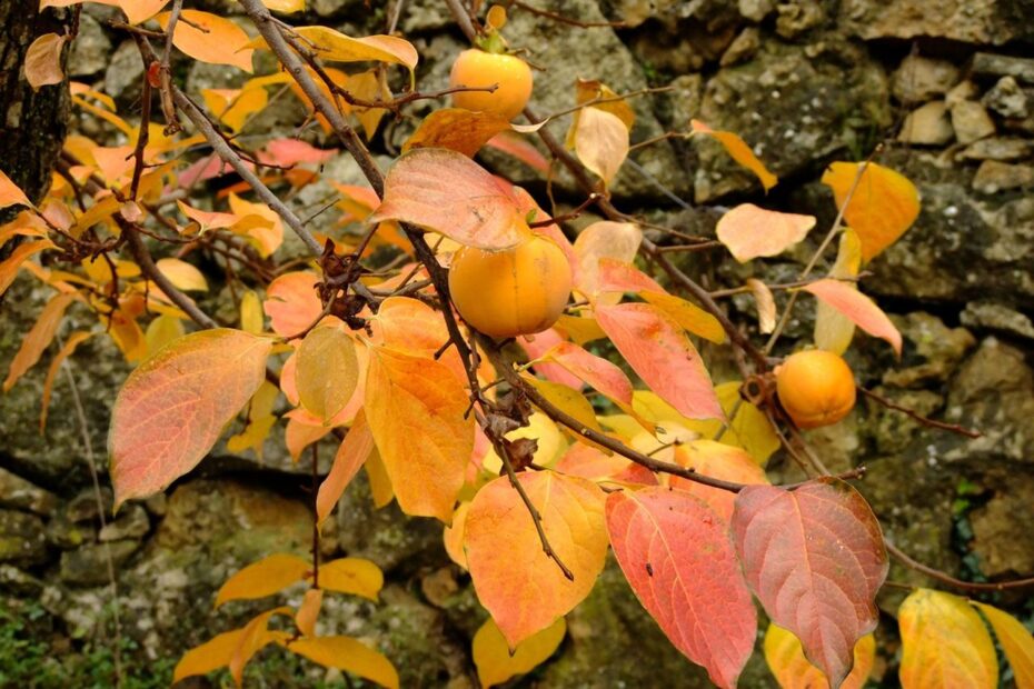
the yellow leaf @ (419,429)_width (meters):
0.053
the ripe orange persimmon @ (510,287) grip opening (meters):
0.061
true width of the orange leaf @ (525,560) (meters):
0.074
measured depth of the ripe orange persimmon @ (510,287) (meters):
0.686
